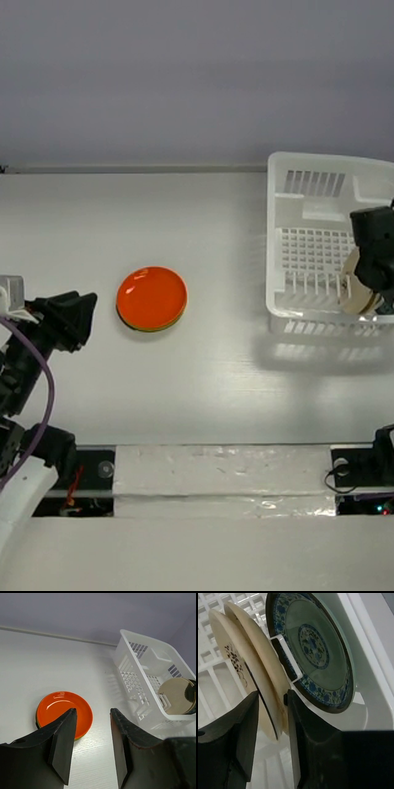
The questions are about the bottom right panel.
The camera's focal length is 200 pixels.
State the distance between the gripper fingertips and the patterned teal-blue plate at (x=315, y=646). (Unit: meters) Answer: 0.079m
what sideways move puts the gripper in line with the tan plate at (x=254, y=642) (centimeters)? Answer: left by 1.3cm
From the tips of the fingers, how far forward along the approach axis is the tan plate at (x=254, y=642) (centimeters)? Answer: 2.9cm
